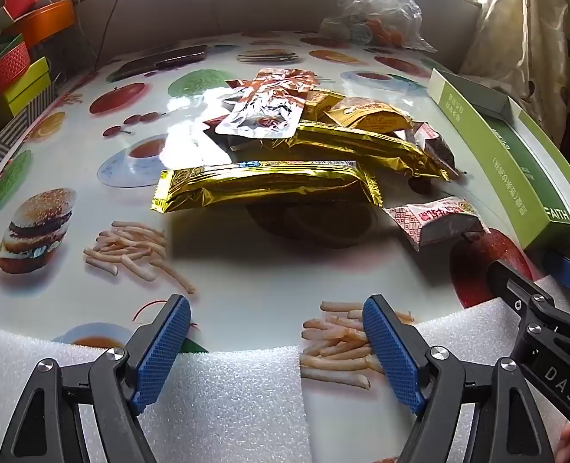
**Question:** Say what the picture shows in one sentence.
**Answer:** A black gripper with blue finger pads reaches over a table printed with food pictures, where a pile of shiny wrapped packets lies beside an open green box.

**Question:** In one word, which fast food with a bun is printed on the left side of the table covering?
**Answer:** Burger

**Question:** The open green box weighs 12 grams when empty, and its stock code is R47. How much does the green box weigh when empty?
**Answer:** The green box weighs 12 grams when empty.

**Question:** Distance of the point at [276, 285] from camera < 20 cm? True or false?
**Answer:** true

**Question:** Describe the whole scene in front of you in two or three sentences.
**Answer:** Your two blue-padded fingers are open above a pale table covered in printed pictures of food. Gold, red and silver wrapped packets are heaped towards the middle, with an open green and white box on the right. White foam-like sheets lie along the near edge, and a clear plastic bag sits at the back.

**Question:** What is the depth value of the snack packets at [298, 142]? Answer in centimetres. Answer in a sentence.
**Answer:** That's 17.0 cm.

